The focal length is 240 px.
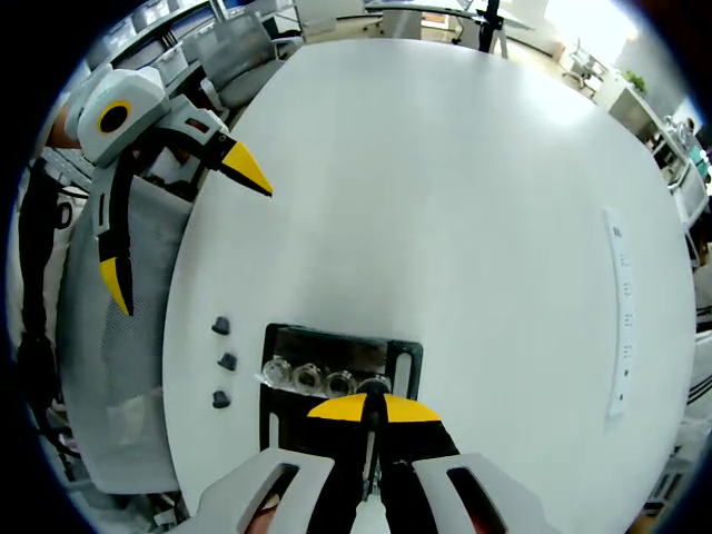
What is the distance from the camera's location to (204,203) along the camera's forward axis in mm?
243

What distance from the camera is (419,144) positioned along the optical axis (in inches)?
9.17

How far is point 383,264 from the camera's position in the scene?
0.21m

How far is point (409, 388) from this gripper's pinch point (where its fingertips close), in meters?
0.07

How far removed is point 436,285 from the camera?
19.9 cm

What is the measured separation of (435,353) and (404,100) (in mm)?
319

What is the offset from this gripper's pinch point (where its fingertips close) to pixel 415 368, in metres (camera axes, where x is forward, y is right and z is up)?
(0.058, 0.036, -0.009)

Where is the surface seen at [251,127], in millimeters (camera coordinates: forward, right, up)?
(267, -172, 233)

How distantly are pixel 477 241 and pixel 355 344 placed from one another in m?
0.15

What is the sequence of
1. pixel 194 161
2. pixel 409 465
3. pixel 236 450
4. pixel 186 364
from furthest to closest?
pixel 194 161 → pixel 186 364 → pixel 236 450 → pixel 409 465

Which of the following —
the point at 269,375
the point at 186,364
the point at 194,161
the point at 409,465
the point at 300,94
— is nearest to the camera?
the point at 409,465

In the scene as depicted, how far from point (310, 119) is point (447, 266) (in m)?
0.26

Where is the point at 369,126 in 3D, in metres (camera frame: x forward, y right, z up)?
(0.245, 0.004, 0.192)

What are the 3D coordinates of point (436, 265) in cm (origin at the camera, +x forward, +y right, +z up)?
(20.2, 6.2, 1.5)

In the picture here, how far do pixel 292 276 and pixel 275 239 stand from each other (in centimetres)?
4.4

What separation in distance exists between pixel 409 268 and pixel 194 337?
0.24m

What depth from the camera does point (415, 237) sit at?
0.687 feet

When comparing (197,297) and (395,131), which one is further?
(395,131)

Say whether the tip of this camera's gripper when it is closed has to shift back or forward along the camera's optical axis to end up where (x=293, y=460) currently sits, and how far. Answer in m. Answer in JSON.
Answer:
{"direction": "back", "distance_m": 0.072}

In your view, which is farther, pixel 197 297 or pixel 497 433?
pixel 197 297

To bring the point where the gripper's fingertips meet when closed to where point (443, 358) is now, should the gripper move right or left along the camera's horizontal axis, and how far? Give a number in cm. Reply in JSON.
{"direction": "right", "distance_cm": 6.1}

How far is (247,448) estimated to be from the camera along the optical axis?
17.8cm

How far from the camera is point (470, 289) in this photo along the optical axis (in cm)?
19.6

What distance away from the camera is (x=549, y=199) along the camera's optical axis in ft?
0.68

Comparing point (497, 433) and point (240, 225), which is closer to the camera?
point (497, 433)

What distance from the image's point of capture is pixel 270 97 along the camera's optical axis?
0.28 m

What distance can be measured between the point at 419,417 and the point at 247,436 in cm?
20.1
